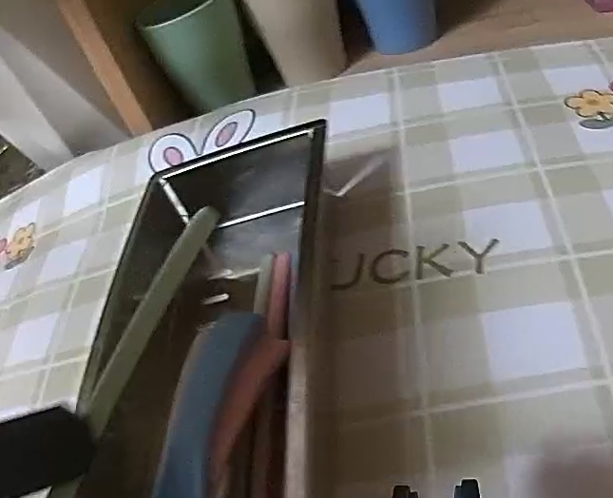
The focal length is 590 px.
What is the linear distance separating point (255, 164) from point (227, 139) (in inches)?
3.41

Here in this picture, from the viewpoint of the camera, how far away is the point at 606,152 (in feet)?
0.855

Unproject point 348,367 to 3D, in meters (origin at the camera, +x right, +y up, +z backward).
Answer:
(0.016, -0.045, -0.220)

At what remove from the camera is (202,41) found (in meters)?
0.399

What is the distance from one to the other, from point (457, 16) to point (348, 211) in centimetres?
28.1

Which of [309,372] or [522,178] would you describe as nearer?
[309,372]

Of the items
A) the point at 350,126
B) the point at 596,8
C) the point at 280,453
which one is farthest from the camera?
the point at 596,8

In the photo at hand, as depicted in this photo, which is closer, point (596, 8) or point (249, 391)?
point (249, 391)

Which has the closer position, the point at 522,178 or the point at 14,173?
the point at 522,178

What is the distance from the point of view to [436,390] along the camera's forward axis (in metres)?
0.199

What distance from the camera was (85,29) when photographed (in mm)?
357

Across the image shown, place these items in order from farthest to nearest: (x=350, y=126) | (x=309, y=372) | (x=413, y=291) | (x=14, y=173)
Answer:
(x=14, y=173)
(x=350, y=126)
(x=413, y=291)
(x=309, y=372)

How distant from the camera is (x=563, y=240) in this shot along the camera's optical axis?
0.753ft

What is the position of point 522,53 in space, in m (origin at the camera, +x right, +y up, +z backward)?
(0.133, 0.133, -0.353)

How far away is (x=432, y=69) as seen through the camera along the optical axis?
36.6 centimetres

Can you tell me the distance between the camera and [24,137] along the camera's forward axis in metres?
0.446

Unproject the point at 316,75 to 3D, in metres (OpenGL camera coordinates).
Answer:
(0.003, 0.137, -0.451)

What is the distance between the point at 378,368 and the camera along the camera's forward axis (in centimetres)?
21.5

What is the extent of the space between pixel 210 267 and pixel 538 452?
0.185m

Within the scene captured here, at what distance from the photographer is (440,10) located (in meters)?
0.488

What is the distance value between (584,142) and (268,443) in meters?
0.210

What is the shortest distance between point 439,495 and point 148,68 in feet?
1.184

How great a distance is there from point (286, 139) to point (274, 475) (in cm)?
15.7
